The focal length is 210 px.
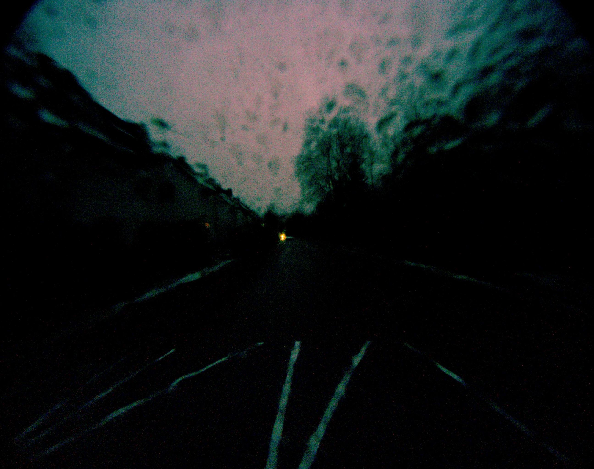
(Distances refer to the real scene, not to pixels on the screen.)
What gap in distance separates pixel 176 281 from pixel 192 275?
92 cm

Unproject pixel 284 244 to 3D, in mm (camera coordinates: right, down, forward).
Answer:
(-2118, 1309, 33509)

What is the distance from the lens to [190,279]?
24.0 ft

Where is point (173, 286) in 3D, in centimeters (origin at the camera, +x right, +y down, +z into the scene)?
(-377, 149, 630)

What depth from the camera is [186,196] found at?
14999mm

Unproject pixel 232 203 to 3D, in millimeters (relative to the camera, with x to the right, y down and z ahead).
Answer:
(-7397, -3803, 23585)

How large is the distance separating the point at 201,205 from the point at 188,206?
88cm

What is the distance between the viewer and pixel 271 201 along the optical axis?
168 feet

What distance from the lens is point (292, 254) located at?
17.1 m

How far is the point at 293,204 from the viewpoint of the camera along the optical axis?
36828mm

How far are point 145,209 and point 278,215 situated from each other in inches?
1506

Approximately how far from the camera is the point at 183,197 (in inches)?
590

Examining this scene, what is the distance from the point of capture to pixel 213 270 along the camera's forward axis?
29.6 ft

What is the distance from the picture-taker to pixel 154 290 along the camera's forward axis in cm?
567

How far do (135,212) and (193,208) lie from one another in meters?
6.29

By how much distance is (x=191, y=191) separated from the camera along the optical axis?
1498 cm

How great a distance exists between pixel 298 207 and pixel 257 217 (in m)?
7.49
